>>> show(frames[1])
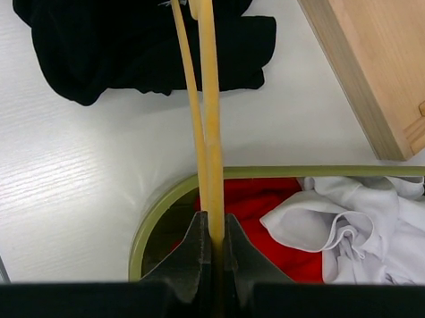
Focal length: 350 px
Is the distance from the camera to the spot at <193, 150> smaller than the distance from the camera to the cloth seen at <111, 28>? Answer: no
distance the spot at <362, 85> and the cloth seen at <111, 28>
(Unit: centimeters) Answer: about 30.6 cm
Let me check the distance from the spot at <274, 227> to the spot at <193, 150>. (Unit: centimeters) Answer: about 15.3 cm
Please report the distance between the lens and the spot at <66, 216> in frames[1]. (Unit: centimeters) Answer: about 38.9 cm
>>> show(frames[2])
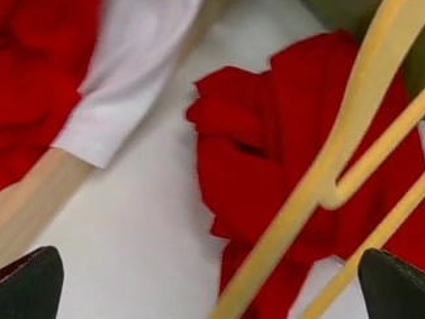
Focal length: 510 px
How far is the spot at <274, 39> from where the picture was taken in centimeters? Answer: about 60.0 cm
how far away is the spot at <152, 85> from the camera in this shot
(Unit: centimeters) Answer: about 49.1 cm
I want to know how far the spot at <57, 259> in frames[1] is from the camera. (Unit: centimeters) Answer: about 38.9 cm
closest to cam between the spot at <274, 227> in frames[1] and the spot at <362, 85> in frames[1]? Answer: the spot at <274, 227> in frames[1]
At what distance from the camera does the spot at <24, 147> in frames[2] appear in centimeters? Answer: about 49.2 cm
